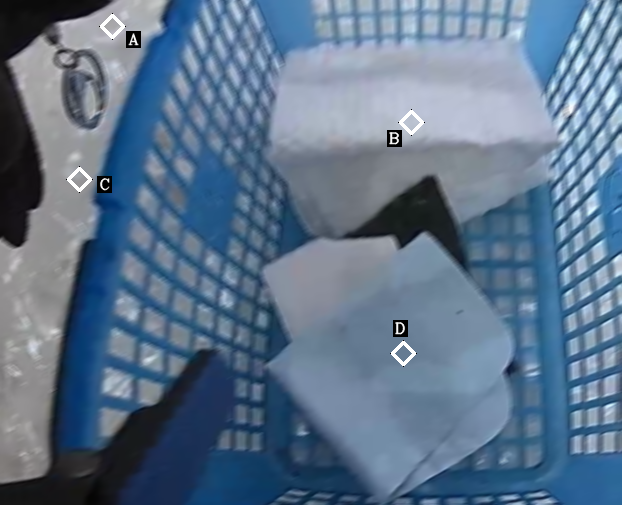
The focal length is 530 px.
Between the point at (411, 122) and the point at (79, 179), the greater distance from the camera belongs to the point at (79, 179).
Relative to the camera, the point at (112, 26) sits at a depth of 366 mm.
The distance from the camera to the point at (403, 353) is 192 mm.
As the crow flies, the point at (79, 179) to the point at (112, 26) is 137 mm.
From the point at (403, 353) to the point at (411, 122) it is 93 mm.
